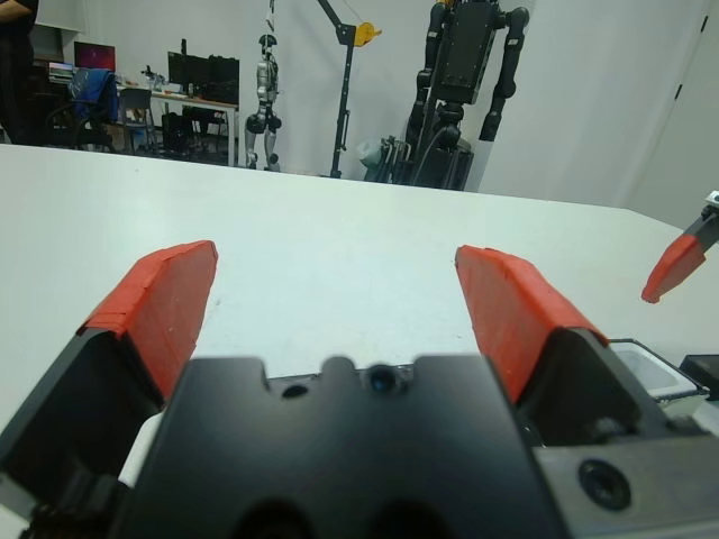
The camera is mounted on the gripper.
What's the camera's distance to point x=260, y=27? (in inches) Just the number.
93.1
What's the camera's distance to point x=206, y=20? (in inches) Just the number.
108.3
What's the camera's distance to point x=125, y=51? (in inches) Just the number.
110.8
